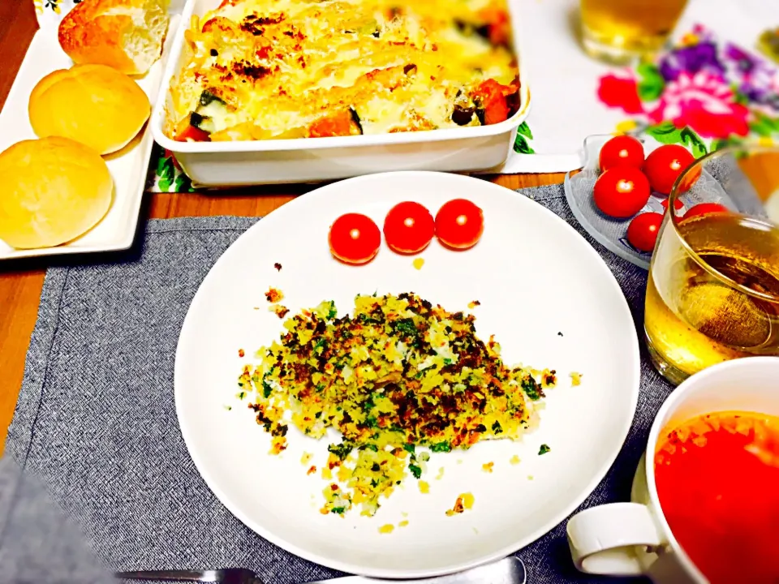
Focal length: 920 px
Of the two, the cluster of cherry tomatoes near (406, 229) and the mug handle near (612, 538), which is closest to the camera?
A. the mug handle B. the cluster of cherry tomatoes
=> A
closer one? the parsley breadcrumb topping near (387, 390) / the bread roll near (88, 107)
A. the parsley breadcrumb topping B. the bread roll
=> A
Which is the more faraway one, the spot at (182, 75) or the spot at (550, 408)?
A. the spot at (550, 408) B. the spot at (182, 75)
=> B
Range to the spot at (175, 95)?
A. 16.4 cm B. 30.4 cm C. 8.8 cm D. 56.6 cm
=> D
